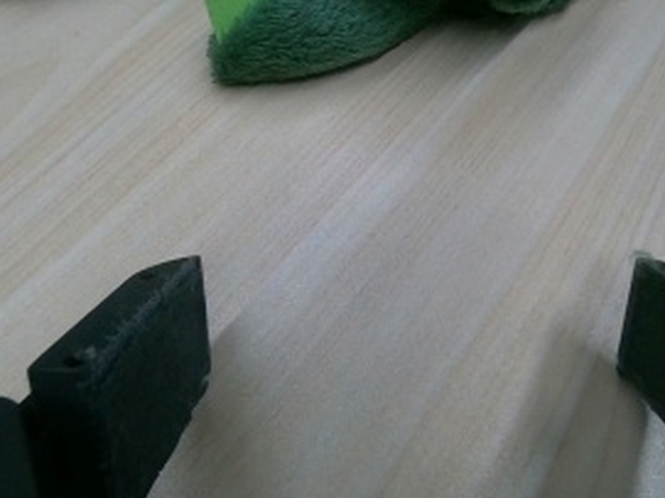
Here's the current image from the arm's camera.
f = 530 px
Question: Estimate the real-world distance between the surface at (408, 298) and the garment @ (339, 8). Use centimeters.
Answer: Around 7.5 centimeters, point to point.

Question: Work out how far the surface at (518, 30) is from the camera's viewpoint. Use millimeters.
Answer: That's 145 millimeters.

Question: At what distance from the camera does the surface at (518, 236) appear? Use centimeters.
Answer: Its depth is about 11.4 centimeters.

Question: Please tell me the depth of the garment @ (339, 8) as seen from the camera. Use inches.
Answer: The depth is 5.2 inches.

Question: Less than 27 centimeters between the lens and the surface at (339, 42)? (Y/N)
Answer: Y

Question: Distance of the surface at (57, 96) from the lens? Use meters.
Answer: About 0.141 meters from the camera.

